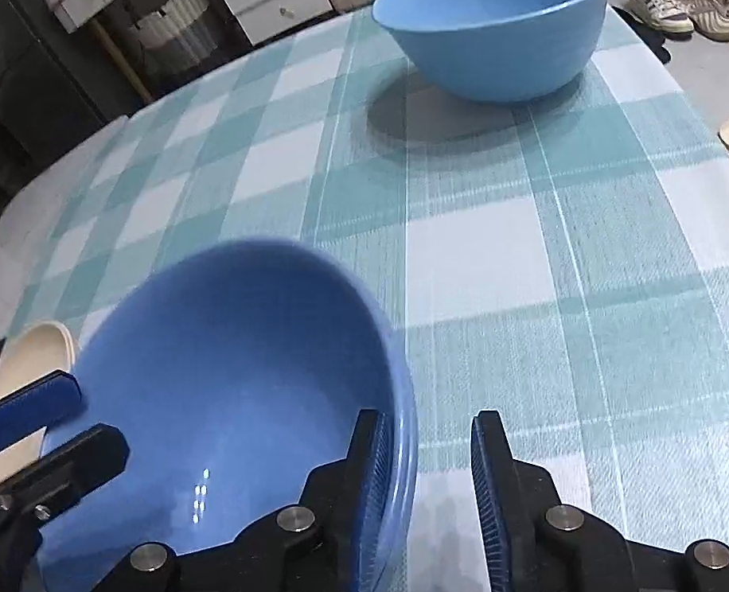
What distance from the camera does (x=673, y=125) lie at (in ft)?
0.814

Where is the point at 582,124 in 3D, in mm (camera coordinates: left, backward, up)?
(-137, -278, 112)

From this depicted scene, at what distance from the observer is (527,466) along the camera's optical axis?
9.2 cm

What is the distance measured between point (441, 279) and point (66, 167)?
1134 millimetres

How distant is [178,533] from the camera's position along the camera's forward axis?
194 millimetres

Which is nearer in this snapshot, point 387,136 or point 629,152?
point 629,152

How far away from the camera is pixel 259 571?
2.61 inches

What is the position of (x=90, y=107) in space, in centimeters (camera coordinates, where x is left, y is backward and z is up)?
(121.6, -177.0, 81.0)

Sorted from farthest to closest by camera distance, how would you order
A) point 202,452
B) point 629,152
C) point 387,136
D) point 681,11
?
point 681,11 → point 387,136 → point 629,152 → point 202,452

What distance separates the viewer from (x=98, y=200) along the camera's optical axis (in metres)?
0.532

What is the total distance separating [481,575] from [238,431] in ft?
0.411

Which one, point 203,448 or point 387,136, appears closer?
point 203,448

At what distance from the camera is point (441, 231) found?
27.3 cm

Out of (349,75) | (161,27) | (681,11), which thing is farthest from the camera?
(161,27)

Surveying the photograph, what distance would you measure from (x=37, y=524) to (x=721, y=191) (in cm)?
33.6

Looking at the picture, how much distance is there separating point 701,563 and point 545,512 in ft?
0.098

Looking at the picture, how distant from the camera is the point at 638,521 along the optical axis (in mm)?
149

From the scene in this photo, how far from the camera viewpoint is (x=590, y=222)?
0.235 metres

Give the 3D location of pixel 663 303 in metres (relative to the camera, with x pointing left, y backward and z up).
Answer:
(-0.136, -0.193, -0.003)

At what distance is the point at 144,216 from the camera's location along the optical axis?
17.44 inches

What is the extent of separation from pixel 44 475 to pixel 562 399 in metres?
0.198

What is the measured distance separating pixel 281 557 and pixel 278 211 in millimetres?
301

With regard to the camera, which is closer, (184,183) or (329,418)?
(329,418)
